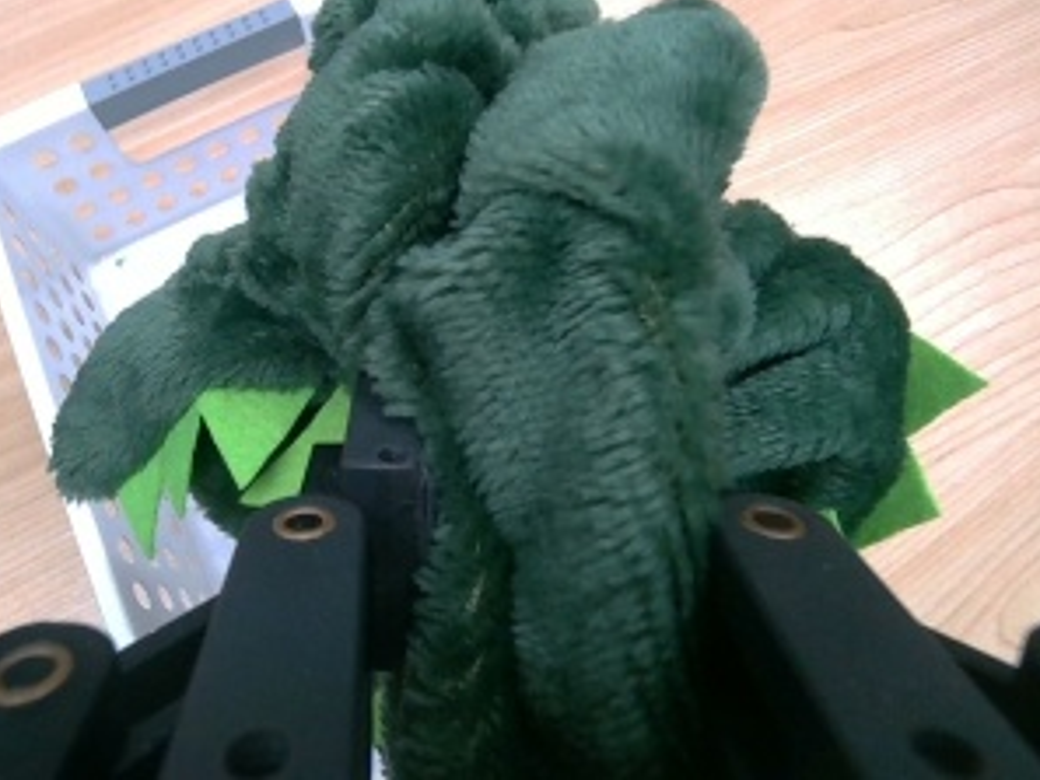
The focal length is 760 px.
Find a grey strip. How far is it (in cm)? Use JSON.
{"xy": [260, 36], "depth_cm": 26.7}
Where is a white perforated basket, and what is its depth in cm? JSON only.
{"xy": [89, 218], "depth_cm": 29.6}
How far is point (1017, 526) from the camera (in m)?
0.263
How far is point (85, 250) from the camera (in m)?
0.307
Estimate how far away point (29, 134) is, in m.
0.255
